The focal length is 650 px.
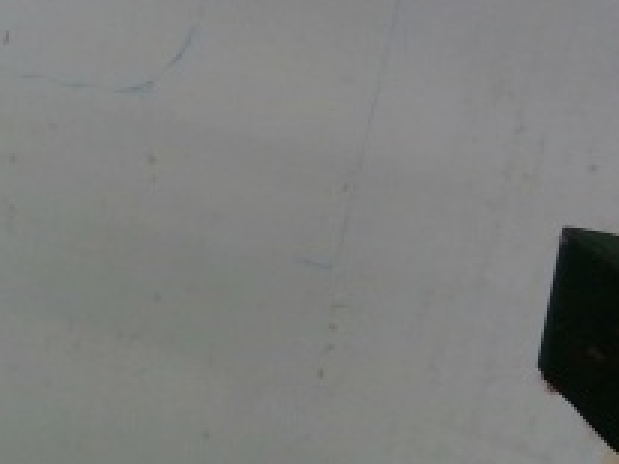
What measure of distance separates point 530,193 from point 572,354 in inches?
7.75

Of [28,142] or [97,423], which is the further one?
[97,423]

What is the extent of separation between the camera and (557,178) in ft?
0.925

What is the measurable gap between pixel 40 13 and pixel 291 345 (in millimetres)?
182

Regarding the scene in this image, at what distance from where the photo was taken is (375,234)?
286 mm

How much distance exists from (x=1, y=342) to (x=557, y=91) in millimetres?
266

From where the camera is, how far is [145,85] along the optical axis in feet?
0.884

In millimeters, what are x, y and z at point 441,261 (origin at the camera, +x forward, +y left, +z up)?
(289, -54, -12)

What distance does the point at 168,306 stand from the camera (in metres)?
0.291

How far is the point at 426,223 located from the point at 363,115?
0.172 ft

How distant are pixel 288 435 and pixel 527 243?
13.4 centimetres

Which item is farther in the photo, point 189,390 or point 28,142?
point 189,390

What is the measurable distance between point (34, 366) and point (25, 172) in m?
0.094

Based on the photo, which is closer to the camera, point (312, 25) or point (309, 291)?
point (312, 25)

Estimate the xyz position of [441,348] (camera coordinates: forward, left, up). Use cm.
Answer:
(29.7, -5.5, -5.0)

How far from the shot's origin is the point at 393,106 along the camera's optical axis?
274 millimetres

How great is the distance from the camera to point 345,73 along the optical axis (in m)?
0.271

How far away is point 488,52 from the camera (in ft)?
0.888

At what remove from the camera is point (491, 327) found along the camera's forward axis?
29.5 cm

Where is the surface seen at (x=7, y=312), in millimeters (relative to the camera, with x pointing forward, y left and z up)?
(289, 142, -39)

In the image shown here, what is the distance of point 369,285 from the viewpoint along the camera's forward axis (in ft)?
0.952
